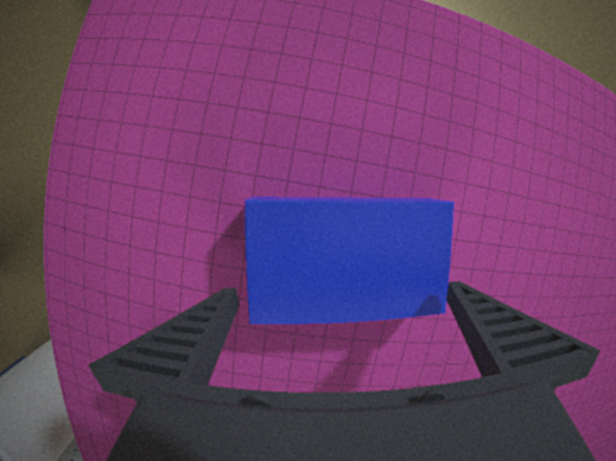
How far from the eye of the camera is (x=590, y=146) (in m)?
0.128

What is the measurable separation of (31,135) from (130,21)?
4.585 feet

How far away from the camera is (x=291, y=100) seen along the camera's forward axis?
0.118 metres

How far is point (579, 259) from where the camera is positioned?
13.8cm

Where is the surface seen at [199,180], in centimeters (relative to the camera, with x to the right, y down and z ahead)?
(-4.2, -1.9, 12.1)

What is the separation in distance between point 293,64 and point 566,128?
14.3cm

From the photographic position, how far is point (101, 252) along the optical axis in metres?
0.123

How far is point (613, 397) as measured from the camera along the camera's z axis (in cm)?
16.5

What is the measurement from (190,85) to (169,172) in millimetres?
35

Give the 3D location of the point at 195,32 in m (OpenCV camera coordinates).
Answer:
(-0.048, -0.080, 0.111)

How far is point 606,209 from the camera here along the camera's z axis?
0.441 ft

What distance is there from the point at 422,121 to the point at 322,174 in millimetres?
47

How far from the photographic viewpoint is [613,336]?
15.1 centimetres

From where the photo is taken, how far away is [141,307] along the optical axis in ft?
0.420
